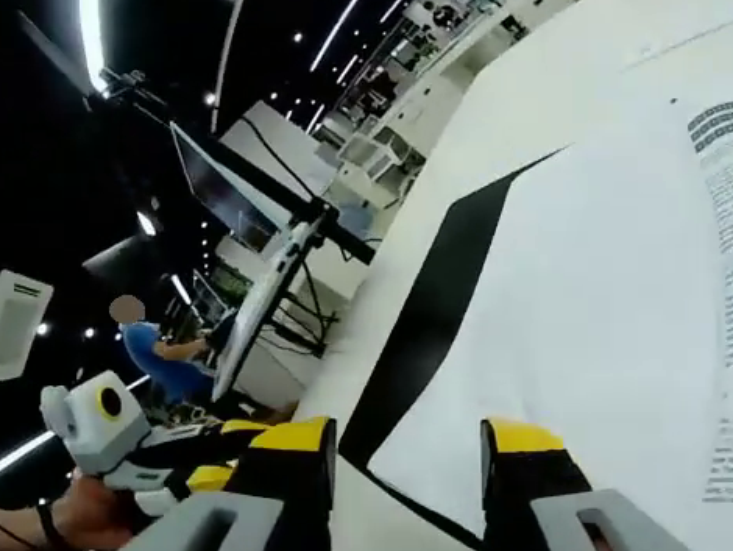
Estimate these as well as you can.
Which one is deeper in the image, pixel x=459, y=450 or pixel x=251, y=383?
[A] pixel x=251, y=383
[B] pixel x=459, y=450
[A]
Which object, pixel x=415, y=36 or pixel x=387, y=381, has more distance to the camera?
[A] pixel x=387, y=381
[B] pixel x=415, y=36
[B]
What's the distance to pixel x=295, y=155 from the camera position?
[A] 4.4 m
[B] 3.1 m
[A]
